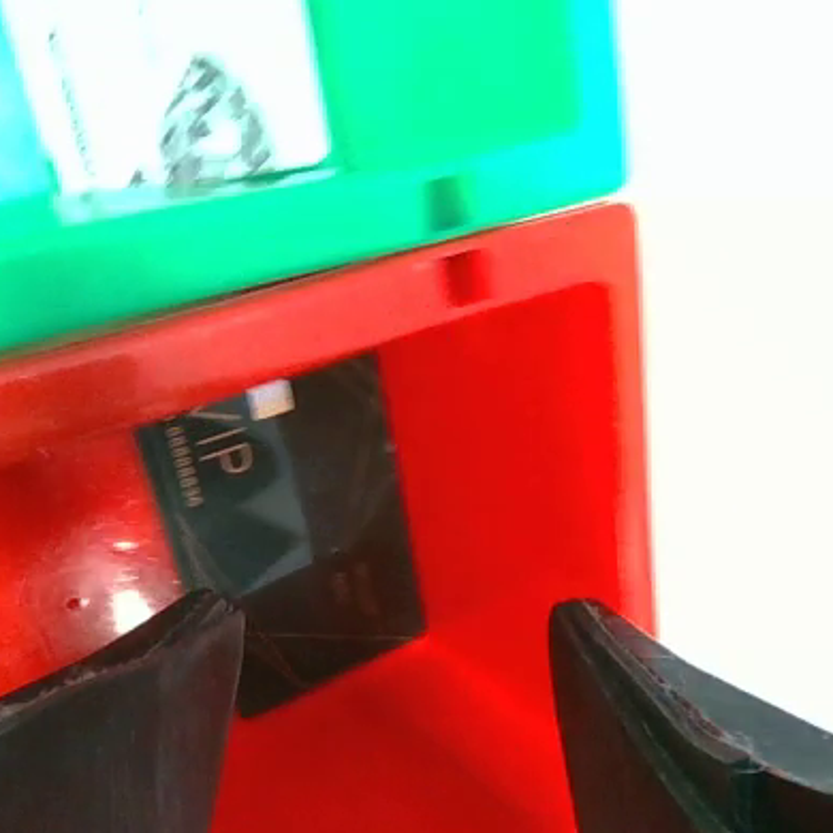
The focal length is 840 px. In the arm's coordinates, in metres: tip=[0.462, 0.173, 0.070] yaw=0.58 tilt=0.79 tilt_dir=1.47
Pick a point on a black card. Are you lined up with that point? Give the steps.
Black card: at (295, 537)
Spot straight below the gripper: (275, 534)
Error right in the image ~ 0.005 m
Error up in the image ~ -0.002 m
Image right, in the arm's axes = (cos(yaw), sin(yaw)) = (cos(0.58), sin(0.58)) = (0.836, 0.548)
Image up, in the arm's axes = (-sin(yaw), cos(yaw)) = (-0.548, 0.836)
Move = error right * image right + error up * image up = 0.005 * (0.836, 0.548) + (-0.002) * (-0.548, 0.836) = (0.005, 0.001) m
Target = tip + move = (0.462, 0.173) + (0.005, 0.001) = (0.467, 0.174) m
Length of the move = sqrt(0.005**2 + 0.001**2) = 0.005 m
Lined up (within 0.02 m)? 0.005 < 0.02, so yes
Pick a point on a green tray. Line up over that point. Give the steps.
Green tray: at (436, 129)
Spot straight below the gripper: (275, 534)
Error right in the image ~ 0.019 m
Error up in the image ~ 0.082 m
Image right, in the arm's axes = (cos(yaw), sin(yaw)) = (cos(0.58), sin(0.58)) = (0.836, 0.548)
Image up, in the arm's axes = (-sin(yaw), cos(yaw)) = (-0.548, 0.836)
Move = error right * image right + error up * image up = 0.019 * (0.836, 0.548) + 0.082 * (-0.548, 0.836) = (-0.029, 0.079) m
Target = tip + move = (0.462, 0.173) + (-0.029, 0.079) = (0.433, 0.252) m
Length of the move = sqrt((-0.029)**2 + 0.079**2) = 0.084 m
Lined up already (within 0.02 m)? 0.084 >= 0.02, so no
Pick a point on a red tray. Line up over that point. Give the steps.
Red tray: at (530, 385)
Spot straight below the gripper: (275, 534)
Error right in the image ~ 0.024 m
Error up in the image ~ 0.039 m
Image right, in the arm's axes = (cos(yaw), sin(yaw)) = (cos(0.58), sin(0.58)) = (0.836, 0.548)
Image up, in the arm's axes = (-sin(yaw), cos(yaw)) = (-0.548, 0.836)
Move = error right * image right + error up * image up = 0.024 * (0.836, 0.548) + 0.039 * (-0.548, 0.836) = (-0.001, 0.046) m
Target = tip + move = (0.462, 0.173) + (-0.001, 0.046) = (0.461, 0.219) m
Length of the move = sqrt((-0.001)**2 + 0.046**2) = 0.046 m
Lined up already (within 0.02 m)? 0.046 >= 0.02, so no
